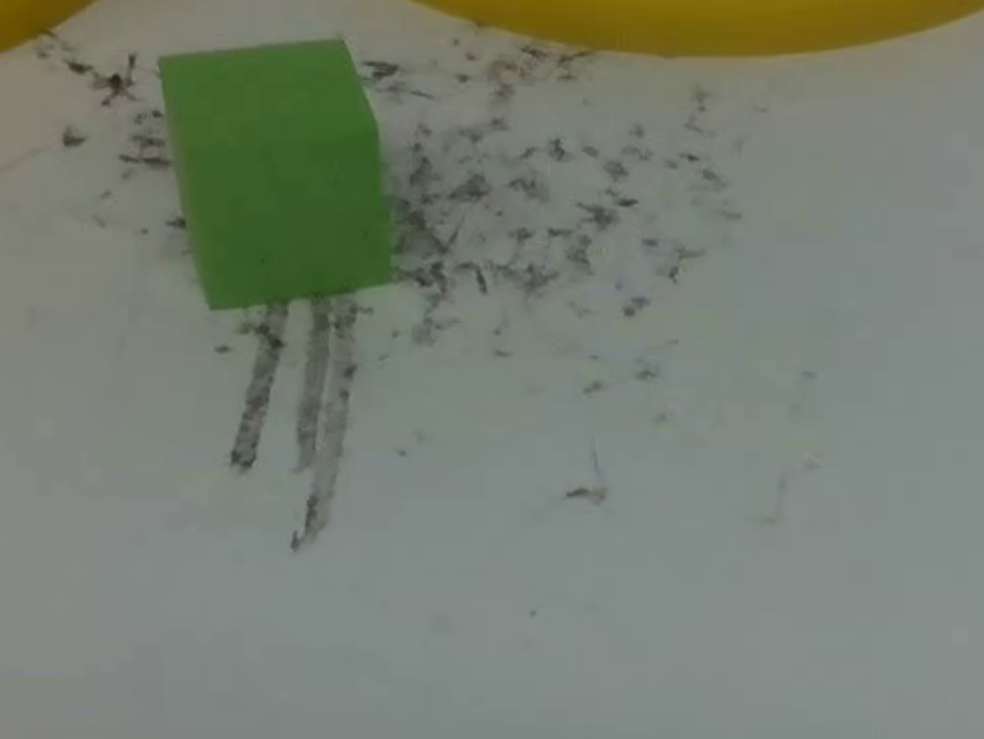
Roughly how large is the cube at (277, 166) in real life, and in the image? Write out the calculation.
Actual span ≈ 4.6 cm
Opposite edges: (260, 47), (296, 297)
Span in pixels = √((296 − 260)² + (297 − 47)²) = 253 px
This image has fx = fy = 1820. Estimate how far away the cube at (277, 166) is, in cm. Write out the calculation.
Distance = focal length × actual span ÷ span in pixels = 1820 × 4.6 ÷ 253 = 33.1 cm
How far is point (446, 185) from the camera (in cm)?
37.5
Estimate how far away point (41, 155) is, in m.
0.38
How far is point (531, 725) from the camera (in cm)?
27.2
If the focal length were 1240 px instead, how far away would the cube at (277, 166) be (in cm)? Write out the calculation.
Distance = focal length × actual span ÷ span in pixels = 1240 × 4.6 ÷ 253 = 22.5 cm
